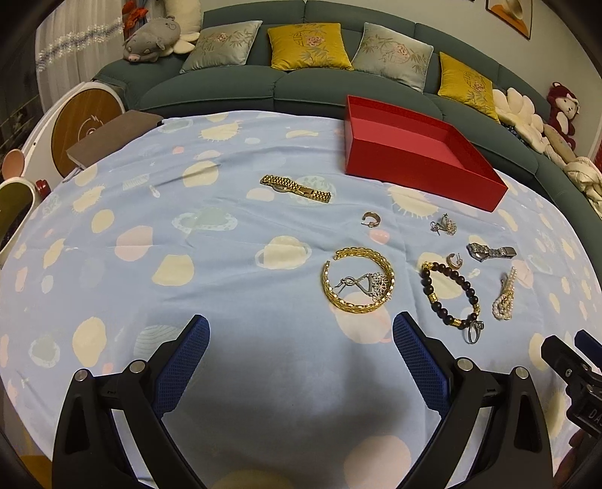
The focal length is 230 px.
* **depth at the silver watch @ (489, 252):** 20.6 cm
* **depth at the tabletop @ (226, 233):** 19.3 cm
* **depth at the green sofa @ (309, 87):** 73.2 cm
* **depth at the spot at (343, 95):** 72.7 cm
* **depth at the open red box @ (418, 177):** 24.9 cm
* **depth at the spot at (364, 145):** 23.1 cm
